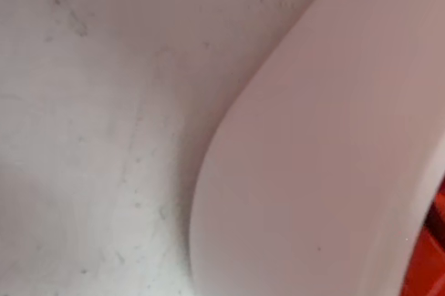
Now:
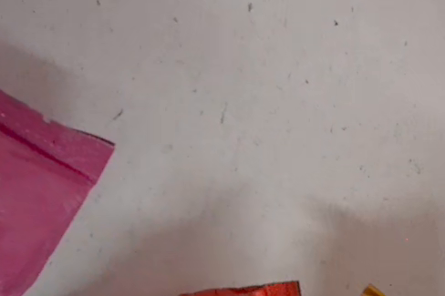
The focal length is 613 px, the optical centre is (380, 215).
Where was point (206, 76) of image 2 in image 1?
out of view
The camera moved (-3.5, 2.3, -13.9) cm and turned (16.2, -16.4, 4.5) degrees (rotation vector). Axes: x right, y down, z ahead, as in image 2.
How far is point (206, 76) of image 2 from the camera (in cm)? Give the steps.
Match in image 1: out of view, so can't triangulate
Depth ≈ 20.7 cm
